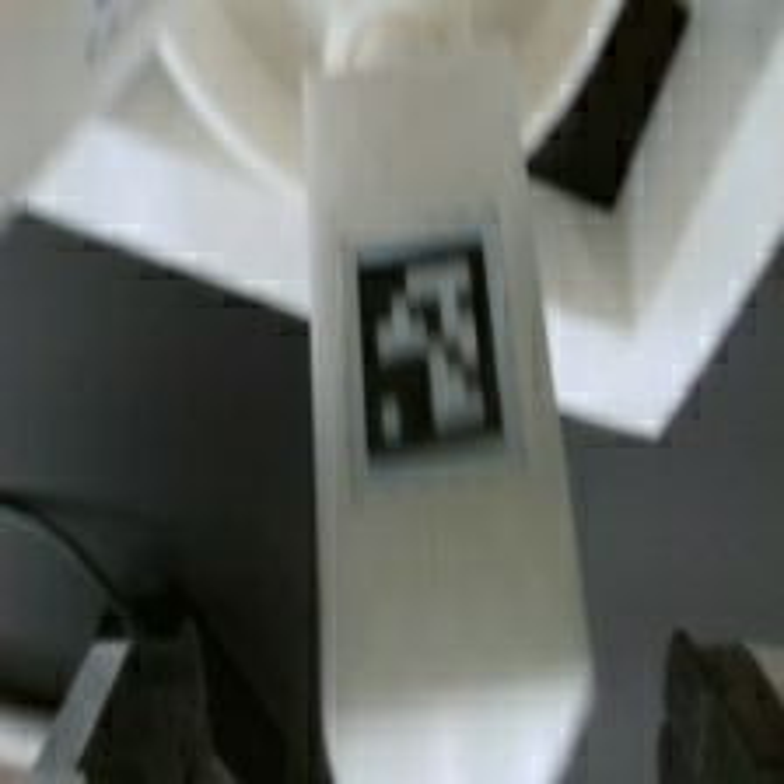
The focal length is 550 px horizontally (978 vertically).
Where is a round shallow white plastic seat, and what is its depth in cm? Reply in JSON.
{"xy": [194, 124], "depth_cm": 12.9}
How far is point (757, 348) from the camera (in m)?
0.180
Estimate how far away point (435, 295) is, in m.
0.085
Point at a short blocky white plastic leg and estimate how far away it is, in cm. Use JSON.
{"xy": [439, 491], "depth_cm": 7.9}
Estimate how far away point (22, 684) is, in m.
0.336
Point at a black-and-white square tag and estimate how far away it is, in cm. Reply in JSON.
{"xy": [428, 344], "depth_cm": 8.4}
